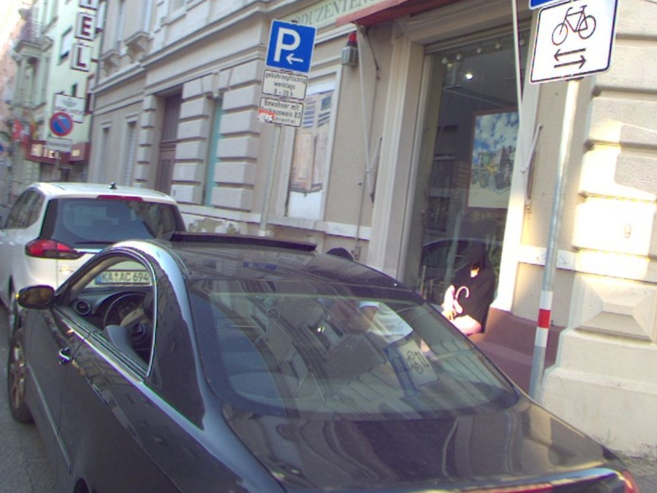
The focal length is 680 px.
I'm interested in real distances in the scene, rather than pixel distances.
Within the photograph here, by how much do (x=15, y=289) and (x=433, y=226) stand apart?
15.4 ft

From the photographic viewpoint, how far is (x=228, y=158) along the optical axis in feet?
38.1

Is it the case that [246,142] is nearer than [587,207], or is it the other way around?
[587,207]

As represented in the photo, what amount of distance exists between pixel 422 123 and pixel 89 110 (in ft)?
62.9

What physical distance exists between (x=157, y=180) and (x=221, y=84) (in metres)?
4.70

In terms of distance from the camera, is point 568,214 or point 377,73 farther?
point 377,73

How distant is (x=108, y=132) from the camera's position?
67.7 feet

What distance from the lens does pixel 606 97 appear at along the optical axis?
5.53 m

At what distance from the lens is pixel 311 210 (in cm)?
960

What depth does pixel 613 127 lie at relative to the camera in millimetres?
5491

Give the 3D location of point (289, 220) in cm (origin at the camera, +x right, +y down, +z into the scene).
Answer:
(-55, -35, 949)

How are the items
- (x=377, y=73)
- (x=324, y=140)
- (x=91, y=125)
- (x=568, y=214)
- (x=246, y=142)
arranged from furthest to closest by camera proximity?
(x=91, y=125) → (x=246, y=142) → (x=324, y=140) → (x=377, y=73) → (x=568, y=214)

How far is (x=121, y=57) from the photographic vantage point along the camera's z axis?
19.5 metres

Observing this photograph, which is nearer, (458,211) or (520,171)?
(520,171)

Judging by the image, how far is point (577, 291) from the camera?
564 cm

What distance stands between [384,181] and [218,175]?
4617 mm

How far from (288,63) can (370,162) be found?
2.33 metres

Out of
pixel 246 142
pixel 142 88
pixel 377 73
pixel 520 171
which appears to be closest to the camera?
pixel 520 171

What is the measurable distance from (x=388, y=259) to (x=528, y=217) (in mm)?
2178

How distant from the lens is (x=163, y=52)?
1488 cm

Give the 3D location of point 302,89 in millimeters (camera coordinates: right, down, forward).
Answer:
(-239, -1380, 6206)

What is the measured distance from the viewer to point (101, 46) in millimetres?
22386

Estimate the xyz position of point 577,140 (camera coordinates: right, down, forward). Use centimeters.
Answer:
(207, -85, 582)
